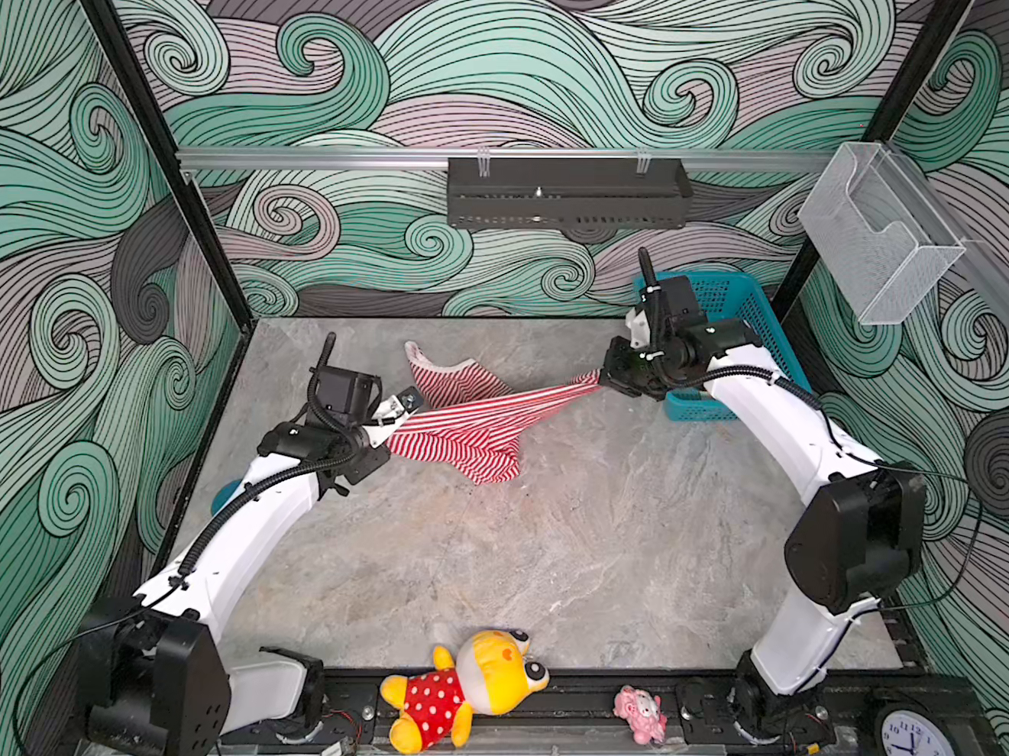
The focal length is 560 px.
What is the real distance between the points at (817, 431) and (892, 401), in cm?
54.8
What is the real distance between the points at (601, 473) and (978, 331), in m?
0.577
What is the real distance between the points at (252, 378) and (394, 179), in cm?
49.4
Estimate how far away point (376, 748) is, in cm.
72.4
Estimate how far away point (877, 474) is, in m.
0.485
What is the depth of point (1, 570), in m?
0.652
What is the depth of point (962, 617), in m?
0.790
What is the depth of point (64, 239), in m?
0.746
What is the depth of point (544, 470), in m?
1.004
